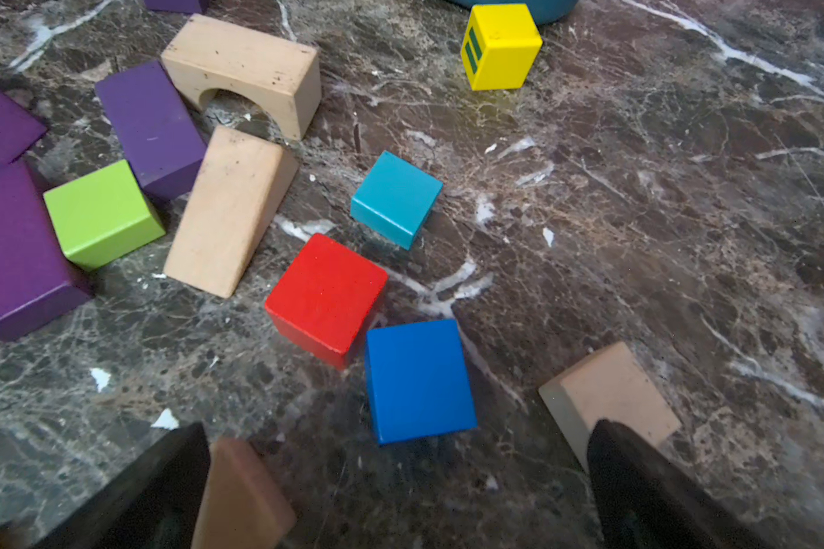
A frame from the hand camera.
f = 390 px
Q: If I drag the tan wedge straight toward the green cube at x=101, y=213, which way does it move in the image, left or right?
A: left
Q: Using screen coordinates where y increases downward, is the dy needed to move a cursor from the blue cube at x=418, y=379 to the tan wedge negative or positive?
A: negative
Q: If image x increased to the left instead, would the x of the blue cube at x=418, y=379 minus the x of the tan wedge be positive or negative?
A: negative
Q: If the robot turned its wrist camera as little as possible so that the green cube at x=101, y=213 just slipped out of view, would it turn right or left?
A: right
